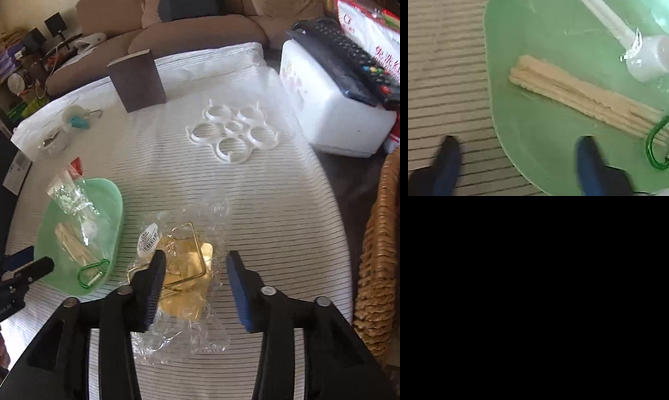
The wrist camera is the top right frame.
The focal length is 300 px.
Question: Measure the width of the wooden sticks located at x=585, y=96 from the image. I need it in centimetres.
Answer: The wooden sticks located at x=585, y=96: about 1.6 centimeters.

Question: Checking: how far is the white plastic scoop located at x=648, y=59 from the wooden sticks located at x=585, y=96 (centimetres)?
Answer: The distance is about 4.2 centimeters.

